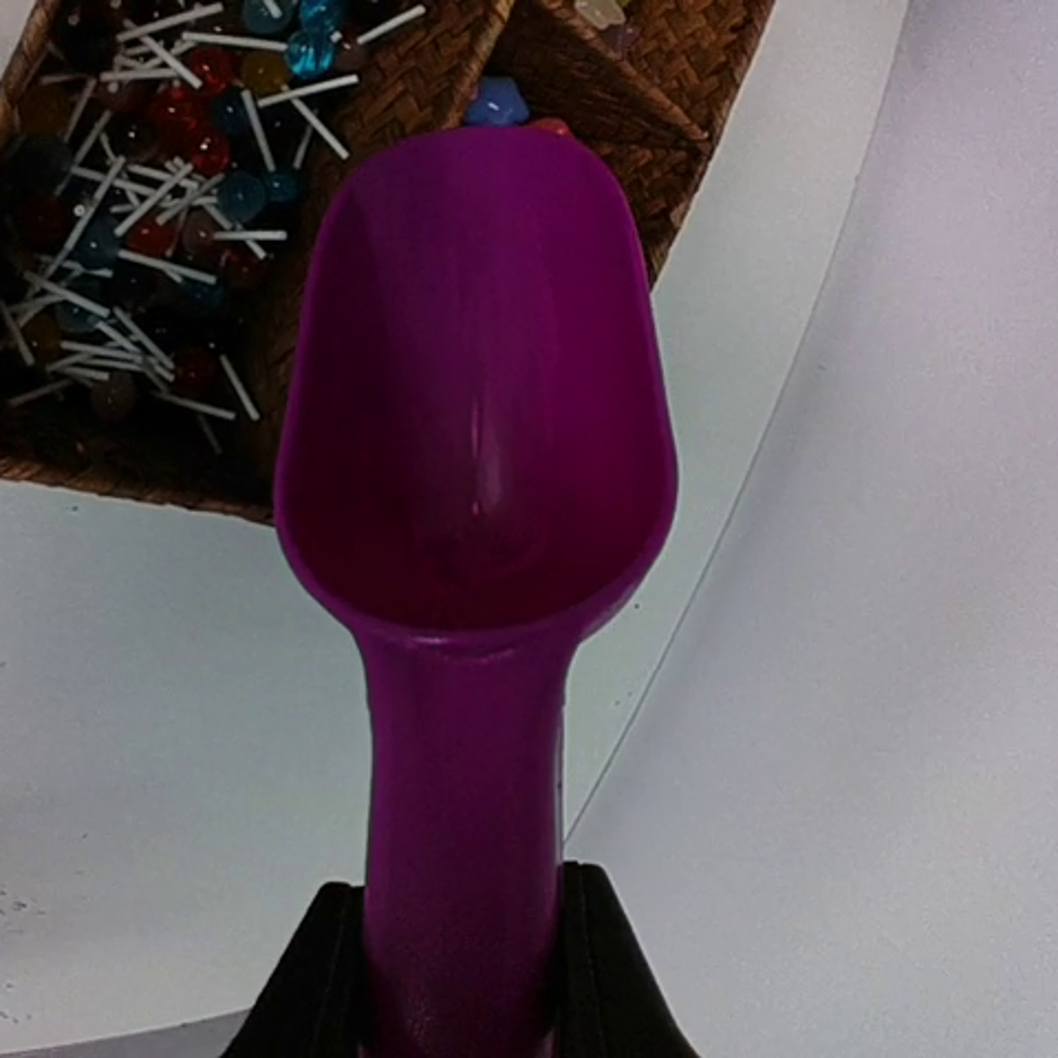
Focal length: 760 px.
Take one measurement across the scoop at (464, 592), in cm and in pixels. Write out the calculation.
True size ≈ 3.8 cm
Edge pixels: (311, 592), (631, 592)
Apparent size = 631 - 311 = 320 px
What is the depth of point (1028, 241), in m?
0.336
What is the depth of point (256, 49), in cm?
17.6
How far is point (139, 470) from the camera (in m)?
0.173
